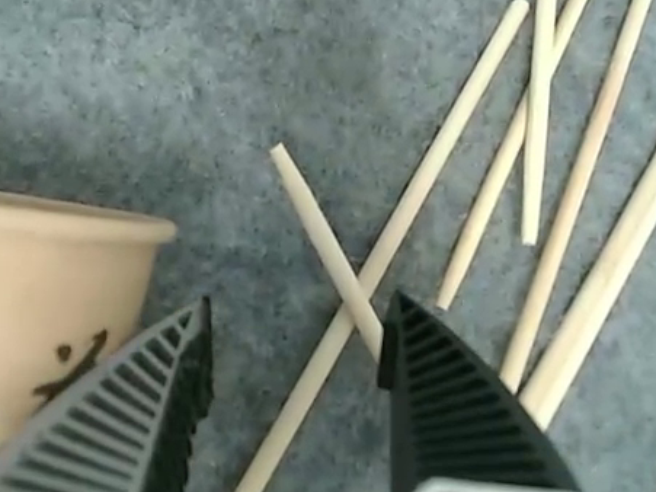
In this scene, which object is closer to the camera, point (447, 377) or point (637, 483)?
point (447, 377)

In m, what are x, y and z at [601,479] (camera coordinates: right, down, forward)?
(0.073, 0.062, 0.188)

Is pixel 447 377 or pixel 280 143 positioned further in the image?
pixel 280 143

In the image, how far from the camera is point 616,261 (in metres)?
0.191

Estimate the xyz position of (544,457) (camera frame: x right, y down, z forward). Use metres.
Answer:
(0.028, 0.027, 0.091)

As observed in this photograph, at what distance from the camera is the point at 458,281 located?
178 millimetres

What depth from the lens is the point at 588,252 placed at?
191 mm

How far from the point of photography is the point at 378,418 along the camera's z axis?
0.561ft

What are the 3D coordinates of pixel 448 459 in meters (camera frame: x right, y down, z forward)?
(0.016, 0.028, 0.092)

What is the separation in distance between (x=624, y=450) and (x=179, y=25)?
16.2 cm

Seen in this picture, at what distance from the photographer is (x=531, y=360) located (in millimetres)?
186

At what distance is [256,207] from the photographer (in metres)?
0.164

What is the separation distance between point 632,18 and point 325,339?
130 mm

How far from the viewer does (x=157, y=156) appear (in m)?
0.157

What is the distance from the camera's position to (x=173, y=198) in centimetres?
15.9

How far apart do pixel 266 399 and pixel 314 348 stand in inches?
0.67

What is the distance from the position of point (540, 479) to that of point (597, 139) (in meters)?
0.129

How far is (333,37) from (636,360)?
12.2 cm

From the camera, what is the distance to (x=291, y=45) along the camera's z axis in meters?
0.167

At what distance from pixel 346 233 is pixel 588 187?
7.3cm

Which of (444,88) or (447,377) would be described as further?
(444,88)
